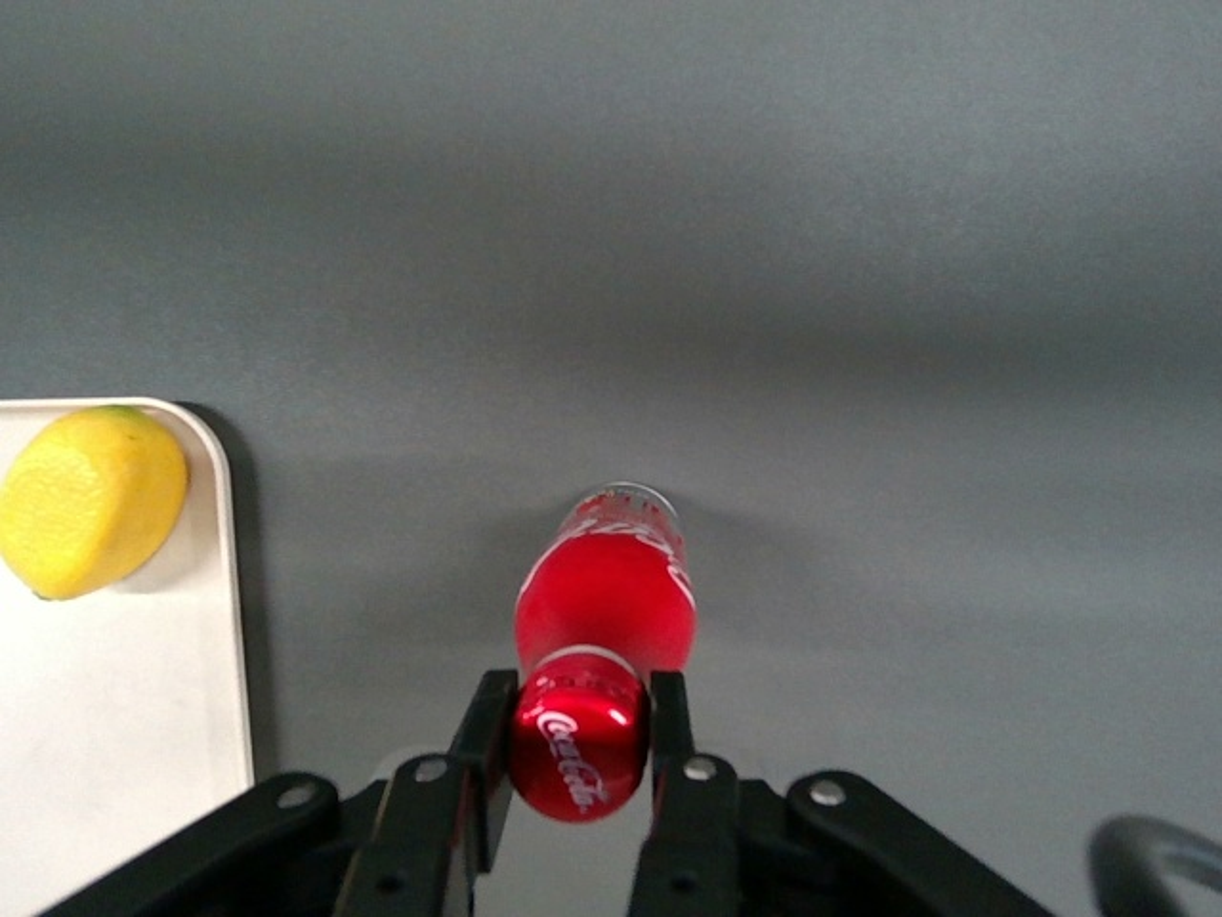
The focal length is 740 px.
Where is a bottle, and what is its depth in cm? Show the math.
Position in the image: (604, 619)
Edges: (518, 648), (686, 656)
Span in pixels = sqrt((686 - 518)**2 + (656 - 648)**2) = 168 px
True span ~ 4.0 cm
Distance = focal length * true span / span in pixels = 740 * 4.0 / 168 = 17.6 cm
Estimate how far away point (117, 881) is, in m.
0.09
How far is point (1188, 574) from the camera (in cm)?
31.1
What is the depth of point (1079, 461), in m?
0.31
